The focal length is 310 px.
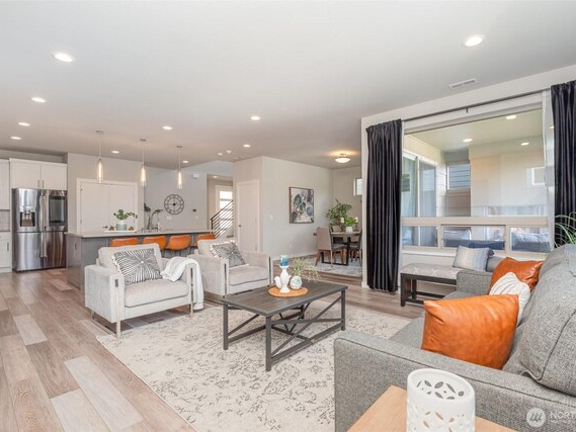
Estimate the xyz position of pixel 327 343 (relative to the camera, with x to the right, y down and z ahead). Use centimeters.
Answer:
(36, 116, 279)

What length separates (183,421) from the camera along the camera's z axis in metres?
1.79

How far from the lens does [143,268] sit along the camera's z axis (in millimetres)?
3495

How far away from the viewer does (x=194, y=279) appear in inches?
144

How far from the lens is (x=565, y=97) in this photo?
10.6 ft

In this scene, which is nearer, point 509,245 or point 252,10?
point 252,10

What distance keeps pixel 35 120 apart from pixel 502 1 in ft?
20.7

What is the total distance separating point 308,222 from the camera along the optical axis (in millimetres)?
9120

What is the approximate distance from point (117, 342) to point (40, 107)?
3.69 metres

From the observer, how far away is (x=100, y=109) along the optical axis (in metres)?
4.55

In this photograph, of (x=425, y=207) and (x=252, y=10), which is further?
(x=425, y=207)

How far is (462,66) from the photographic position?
3.26m

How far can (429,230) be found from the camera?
14.9 feet

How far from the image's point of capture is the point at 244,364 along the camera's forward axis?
2429 millimetres

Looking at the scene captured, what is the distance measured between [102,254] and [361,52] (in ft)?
11.1

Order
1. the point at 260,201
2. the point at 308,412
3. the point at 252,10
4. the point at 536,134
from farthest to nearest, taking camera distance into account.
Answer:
the point at 260,201 → the point at 536,134 → the point at 252,10 → the point at 308,412

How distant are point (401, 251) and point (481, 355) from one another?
11.9 ft

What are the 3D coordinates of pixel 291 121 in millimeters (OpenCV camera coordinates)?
(55, -1569, 5149)

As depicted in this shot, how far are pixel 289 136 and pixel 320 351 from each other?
14.3 feet

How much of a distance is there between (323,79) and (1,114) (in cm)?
488

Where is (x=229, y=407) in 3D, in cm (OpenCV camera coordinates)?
(-36, 118, 192)

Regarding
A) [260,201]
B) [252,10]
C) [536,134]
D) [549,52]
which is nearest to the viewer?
[252,10]

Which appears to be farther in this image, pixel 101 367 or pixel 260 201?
pixel 260 201
